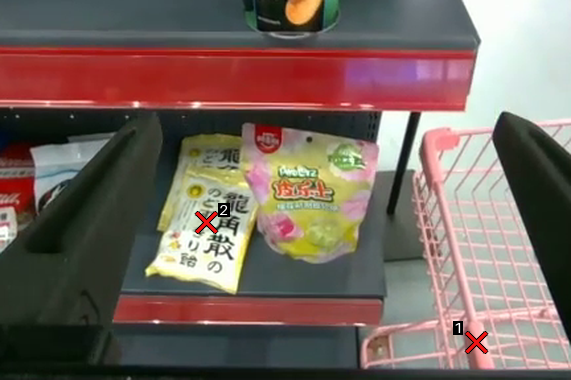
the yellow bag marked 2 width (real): 0.118 metres
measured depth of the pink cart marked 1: 0.347 metres
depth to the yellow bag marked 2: 0.642 metres
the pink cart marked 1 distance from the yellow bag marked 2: 0.405 metres
